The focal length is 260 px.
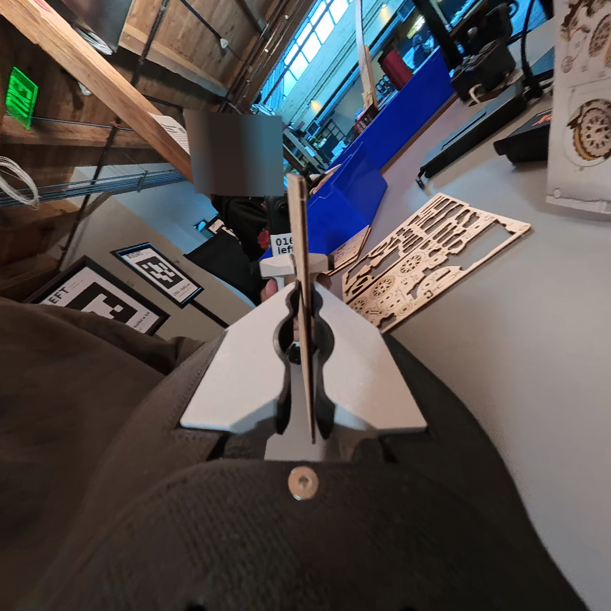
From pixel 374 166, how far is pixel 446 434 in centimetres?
60.4

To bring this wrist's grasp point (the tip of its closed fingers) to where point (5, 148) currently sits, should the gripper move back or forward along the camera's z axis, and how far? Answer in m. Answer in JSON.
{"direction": "forward", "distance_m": 2.594}

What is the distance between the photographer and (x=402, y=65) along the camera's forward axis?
0.824m

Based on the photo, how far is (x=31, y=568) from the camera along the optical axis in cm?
18.9

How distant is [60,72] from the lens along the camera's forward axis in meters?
2.649

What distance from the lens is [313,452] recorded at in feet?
0.631

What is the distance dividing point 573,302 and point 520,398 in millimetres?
55

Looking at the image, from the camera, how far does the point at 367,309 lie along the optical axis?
0.888ft

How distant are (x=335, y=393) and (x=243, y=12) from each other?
21.270 feet

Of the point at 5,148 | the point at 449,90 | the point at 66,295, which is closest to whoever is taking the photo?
the point at 449,90

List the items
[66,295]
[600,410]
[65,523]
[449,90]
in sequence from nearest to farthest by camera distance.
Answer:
[600,410] < [65,523] < [449,90] < [66,295]

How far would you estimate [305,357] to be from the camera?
5.51 inches

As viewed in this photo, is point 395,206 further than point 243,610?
Yes

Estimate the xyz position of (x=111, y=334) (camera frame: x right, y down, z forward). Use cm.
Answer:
(-29.6, 4.5, 39.2)

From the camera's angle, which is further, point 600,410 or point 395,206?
point 395,206

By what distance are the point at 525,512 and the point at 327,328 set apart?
6.7 cm

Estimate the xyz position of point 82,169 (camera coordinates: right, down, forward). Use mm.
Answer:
(-3259, -1994, 3748)

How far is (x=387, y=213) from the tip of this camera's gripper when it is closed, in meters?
0.350

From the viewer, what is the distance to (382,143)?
70.1 centimetres

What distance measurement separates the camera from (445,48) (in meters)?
1.164

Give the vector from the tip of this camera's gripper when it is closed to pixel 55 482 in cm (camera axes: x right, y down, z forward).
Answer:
(-22.7, 17.6, 8.1)

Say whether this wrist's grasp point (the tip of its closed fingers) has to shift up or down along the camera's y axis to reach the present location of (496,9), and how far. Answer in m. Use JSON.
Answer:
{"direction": "up", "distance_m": 0.443}

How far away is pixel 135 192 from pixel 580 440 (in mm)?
5467

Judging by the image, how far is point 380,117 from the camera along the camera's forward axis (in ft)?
2.205

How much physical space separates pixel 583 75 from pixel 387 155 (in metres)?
0.680

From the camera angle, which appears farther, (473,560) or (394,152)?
(394,152)

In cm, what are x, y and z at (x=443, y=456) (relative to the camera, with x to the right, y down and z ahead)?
(3.1, 3.4, 5.8)
